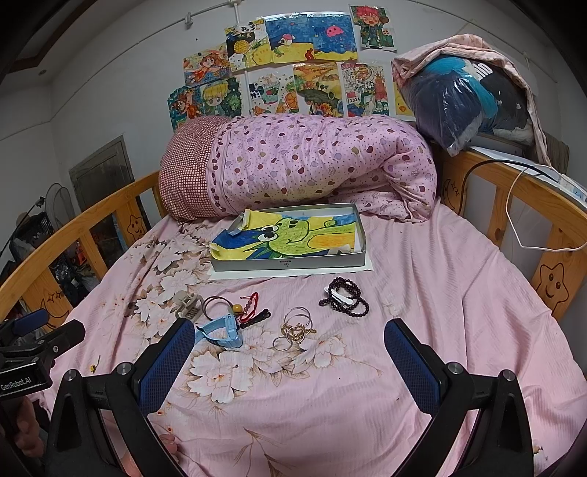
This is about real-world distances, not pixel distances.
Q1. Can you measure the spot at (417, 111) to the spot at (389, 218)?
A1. ~36.1cm.

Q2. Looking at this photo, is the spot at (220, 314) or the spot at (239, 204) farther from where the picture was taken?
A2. The spot at (239, 204).

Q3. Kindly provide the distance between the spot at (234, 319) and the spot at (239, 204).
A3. ~44.0cm.

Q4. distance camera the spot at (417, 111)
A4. ~50.0cm.

